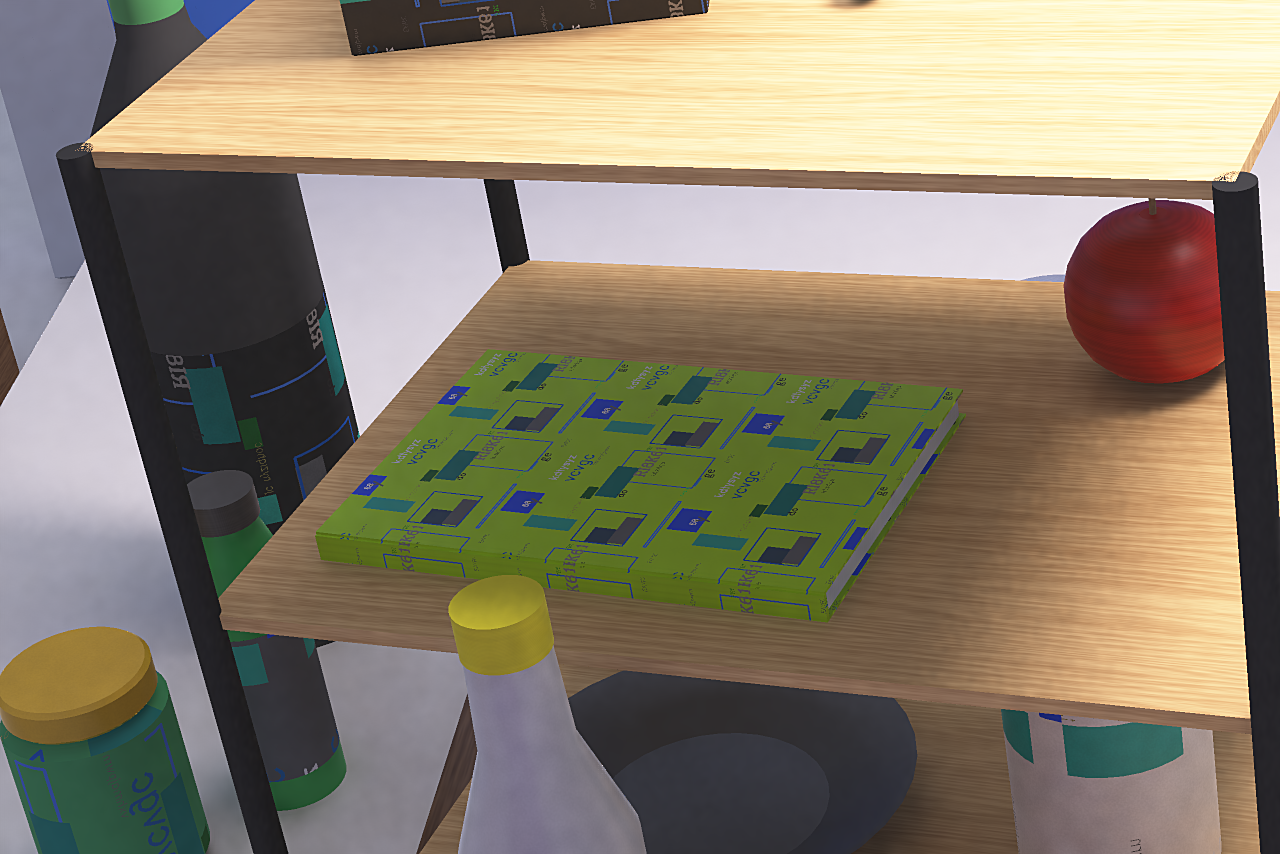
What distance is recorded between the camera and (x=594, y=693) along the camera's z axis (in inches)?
48.13

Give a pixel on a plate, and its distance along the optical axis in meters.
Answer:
(748,762), 1.190 meters

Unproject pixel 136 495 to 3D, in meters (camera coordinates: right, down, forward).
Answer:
(-0.253, 0.034, 1.486)

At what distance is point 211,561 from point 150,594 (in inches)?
9.05

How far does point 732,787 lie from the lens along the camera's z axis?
117.8 cm

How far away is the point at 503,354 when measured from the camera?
1.130 metres

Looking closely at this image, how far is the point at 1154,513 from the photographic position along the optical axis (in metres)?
0.981

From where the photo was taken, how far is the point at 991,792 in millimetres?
1155

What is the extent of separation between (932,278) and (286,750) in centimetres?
32.8

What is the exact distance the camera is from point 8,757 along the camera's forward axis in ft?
3.827

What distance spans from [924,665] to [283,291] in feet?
1.423

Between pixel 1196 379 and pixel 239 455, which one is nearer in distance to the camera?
pixel 1196 379

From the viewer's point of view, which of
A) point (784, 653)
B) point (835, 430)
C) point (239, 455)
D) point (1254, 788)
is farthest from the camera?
point (239, 455)

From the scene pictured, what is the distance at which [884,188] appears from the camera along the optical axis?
32.66 inches

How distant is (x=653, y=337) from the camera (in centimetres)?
114.7

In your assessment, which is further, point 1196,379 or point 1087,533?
point 1196,379

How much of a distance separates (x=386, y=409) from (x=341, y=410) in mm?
182

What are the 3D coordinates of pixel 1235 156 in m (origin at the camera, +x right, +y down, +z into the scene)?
(0.161, -0.073, 0.800)

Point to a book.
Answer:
(650,481)
